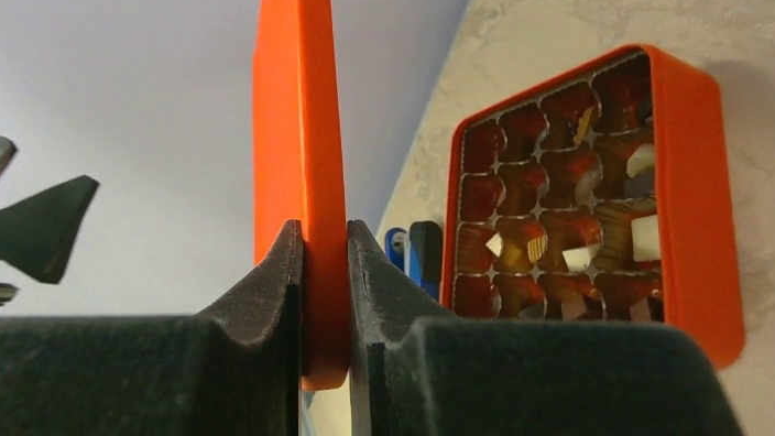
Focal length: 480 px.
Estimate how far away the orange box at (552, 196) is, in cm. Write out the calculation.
True span: about 19.4 cm
Edges: (448, 188), (730, 210)
Span in the image = sqrt((730 - 448)^2 + (210 - 188)^2) = 283 px
Depth = focal length * true span / span in the image = 480 * 19.4 / 283 = 32.9 cm
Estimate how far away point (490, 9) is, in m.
0.516
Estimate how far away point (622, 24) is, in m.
0.358
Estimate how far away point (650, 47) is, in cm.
27.1
